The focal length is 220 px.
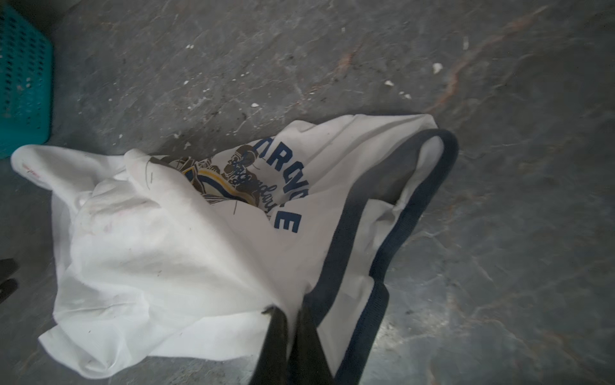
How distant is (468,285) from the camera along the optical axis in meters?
0.197

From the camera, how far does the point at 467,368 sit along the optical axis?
0.622ft

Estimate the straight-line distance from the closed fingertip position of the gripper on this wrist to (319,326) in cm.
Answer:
5.2

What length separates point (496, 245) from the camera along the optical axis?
19.4 cm

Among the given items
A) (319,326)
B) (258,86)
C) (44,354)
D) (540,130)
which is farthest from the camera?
(44,354)

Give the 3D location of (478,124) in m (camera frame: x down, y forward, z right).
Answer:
(-0.062, 0.208, 0.178)

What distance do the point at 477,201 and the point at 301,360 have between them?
221mm

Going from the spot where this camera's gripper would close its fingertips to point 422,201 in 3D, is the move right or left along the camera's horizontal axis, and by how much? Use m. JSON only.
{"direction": "right", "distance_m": 0.121}

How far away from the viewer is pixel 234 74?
29.4cm

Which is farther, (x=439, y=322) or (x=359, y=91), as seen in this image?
(x=359, y=91)

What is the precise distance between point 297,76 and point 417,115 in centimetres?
14.5

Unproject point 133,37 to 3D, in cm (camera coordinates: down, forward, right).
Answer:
(-24.2, 35.9, -26.8)

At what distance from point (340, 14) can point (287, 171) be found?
19.1cm

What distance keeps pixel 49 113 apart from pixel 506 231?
0.688 meters

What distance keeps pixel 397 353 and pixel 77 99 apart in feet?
1.965

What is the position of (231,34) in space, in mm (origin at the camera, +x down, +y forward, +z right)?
(-208, 303, -89)

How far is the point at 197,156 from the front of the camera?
29.6 cm

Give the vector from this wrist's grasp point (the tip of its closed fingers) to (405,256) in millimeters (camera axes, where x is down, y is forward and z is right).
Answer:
(9, 119, 111)

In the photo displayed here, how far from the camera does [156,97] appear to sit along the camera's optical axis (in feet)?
1.084

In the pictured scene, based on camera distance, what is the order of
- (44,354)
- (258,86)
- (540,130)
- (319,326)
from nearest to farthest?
(319,326), (540,130), (258,86), (44,354)

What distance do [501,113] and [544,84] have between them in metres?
0.040

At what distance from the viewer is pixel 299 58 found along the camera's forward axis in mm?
269

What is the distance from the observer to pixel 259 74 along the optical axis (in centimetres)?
28.3

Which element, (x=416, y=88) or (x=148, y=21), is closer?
(x=416, y=88)

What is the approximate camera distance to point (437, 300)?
0.663 feet

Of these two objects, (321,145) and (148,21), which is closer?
(321,145)

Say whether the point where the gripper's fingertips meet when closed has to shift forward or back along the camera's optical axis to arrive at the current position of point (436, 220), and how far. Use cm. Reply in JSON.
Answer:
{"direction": "forward", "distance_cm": 11.5}
